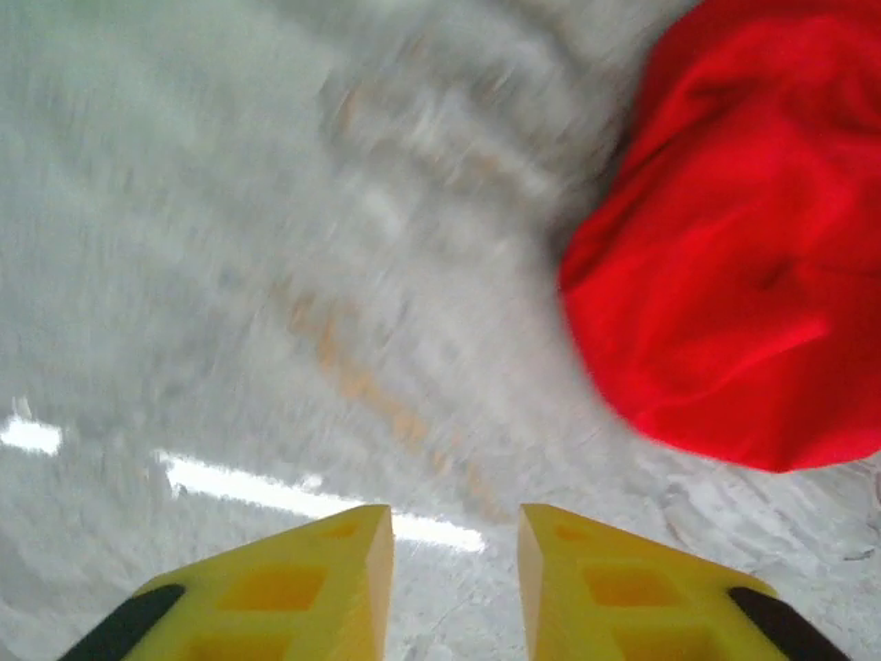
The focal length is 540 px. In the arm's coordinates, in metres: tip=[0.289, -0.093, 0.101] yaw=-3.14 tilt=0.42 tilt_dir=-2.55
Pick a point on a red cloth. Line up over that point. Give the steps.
Red cloth: pixel (720, 282)
Going straight down, the gripper lands at: (360, 385)
Error right in the image ≈ 0.126 m
Error up in the image ≈ 0.030 m
Image right, in the arm's axes = (cos(yaw), sin(yaw)) = (cos(-3.14), sin(-3.14)) = (-1.000, -0.002)
Image up, in the arm's axes = (-sin(yaw), cos(yaw)) = (0.002, -1.000)
Move = error right × image right + error up × image up = 0.126 × (-1.000, -0.002) + 0.030 × (0.002, -1.000) = (-0.126, -0.030) m
New position = tip + move = (0.289, -0.093) + (-0.126, -0.030) = (0.163, -0.123) m
Distance to move = √((-0.126)² + (-0.030)²) = 0.130 m
Already lined up (within 0.02 m)? 0.130 ≥ 0.02, so no
